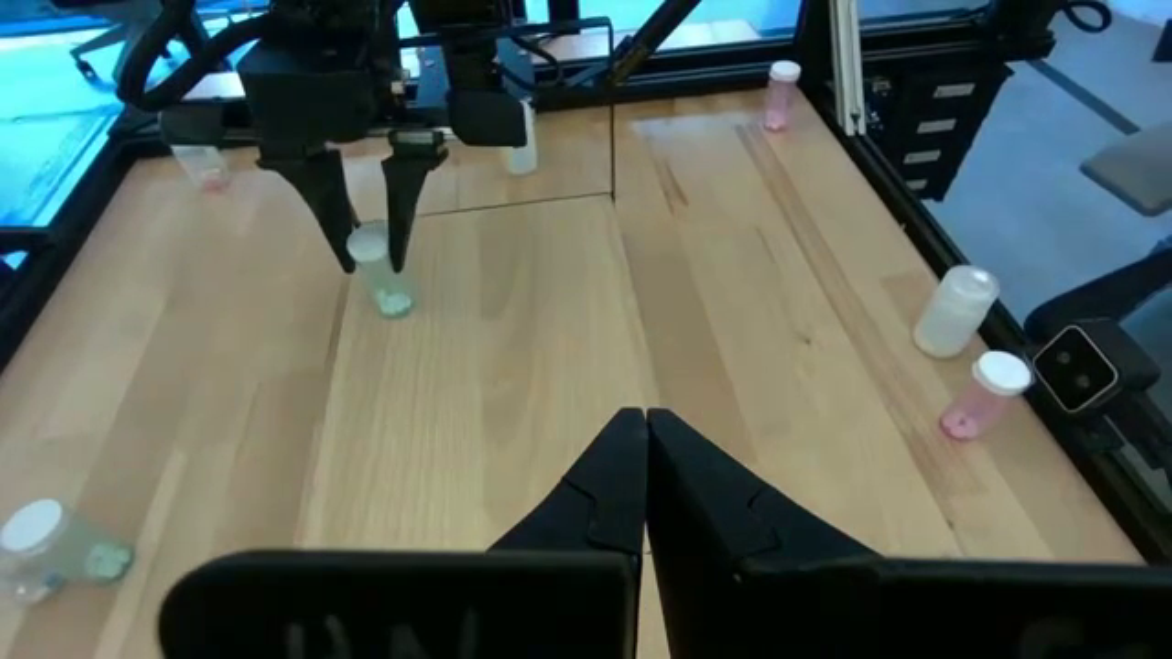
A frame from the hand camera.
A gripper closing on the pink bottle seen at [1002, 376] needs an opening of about 1 inch.
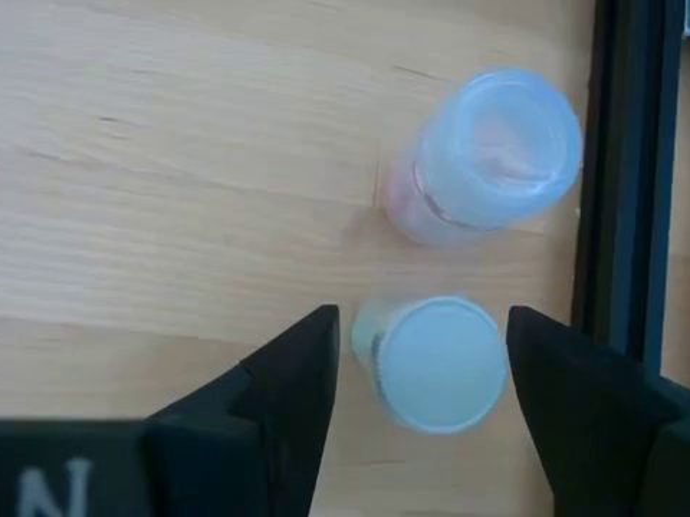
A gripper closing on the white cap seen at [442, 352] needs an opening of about 1 inch.
